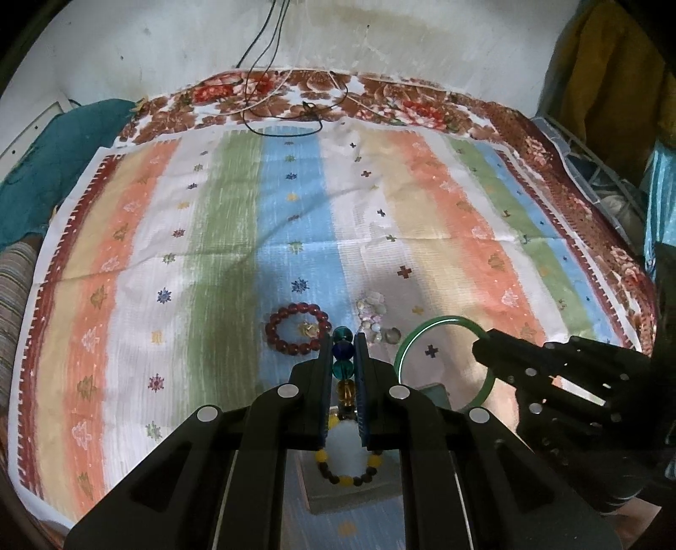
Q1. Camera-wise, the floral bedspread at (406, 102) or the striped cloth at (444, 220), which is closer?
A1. The striped cloth

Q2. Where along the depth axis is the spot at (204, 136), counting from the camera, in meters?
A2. 0.499 meters

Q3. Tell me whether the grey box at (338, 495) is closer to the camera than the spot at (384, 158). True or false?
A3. True

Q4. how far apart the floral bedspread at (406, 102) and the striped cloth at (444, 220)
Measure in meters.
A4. 0.537 meters

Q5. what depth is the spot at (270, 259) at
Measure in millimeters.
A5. 340 millimeters

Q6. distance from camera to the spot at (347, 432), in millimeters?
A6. 234 millimeters

